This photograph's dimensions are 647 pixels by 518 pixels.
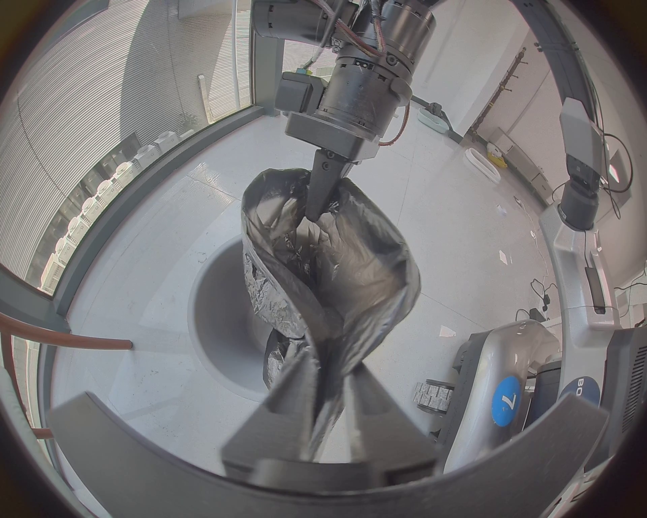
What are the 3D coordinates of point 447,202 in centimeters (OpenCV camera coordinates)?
(65.4, -30.3, 78.3)

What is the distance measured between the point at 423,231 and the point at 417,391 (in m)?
0.560

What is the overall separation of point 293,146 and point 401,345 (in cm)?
89.7

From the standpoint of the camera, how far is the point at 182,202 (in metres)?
0.502

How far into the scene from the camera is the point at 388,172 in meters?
0.775

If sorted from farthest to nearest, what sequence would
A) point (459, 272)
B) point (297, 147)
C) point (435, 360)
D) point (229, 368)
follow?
point (297, 147) → point (459, 272) → point (435, 360) → point (229, 368)

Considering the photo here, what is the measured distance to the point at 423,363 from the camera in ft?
1.386

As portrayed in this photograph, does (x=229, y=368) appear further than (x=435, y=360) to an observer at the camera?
No

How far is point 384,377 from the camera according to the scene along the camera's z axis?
0.395m

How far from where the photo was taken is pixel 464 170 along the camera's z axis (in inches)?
42.82

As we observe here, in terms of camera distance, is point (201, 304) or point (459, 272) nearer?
point (201, 304)

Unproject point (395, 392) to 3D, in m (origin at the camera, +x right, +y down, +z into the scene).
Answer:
(0.191, 0.350, 0.380)

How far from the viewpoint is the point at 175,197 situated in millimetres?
505

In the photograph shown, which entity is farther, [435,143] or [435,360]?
[435,143]

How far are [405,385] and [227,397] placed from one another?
0.453 metres

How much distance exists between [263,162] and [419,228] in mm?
689

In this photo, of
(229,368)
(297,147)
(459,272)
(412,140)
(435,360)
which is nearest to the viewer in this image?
(229,368)

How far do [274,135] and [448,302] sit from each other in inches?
41.73

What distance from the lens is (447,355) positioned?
1.440 feet

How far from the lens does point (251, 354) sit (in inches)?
11.82

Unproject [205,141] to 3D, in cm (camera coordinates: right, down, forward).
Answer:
(-53.9, -54.5, 61.3)

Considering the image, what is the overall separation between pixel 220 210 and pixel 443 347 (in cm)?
84.0

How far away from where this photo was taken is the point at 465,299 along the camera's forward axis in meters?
0.539
